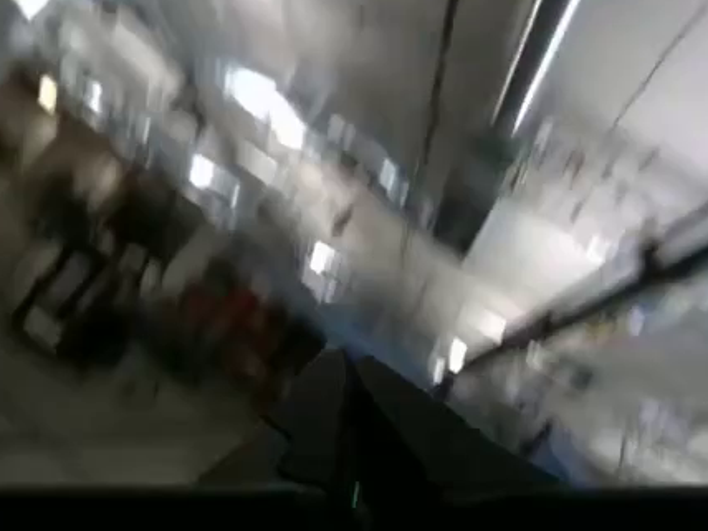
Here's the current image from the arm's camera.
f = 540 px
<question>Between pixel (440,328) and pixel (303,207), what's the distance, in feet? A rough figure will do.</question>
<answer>~5 feet.</answer>
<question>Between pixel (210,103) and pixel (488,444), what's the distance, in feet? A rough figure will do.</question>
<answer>~13 feet.</answer>
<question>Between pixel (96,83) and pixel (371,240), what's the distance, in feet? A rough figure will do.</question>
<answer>~8 feet.</answer>
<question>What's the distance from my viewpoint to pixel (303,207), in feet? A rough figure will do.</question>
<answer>~13 feet.</answer>
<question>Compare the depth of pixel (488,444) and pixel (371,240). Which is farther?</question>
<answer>Pixel (371,240).</answer>
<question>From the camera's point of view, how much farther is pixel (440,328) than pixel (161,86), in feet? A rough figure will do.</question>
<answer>~2 feet.</answer>
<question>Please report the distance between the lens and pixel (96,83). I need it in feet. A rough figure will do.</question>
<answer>~12 feet.</answer>
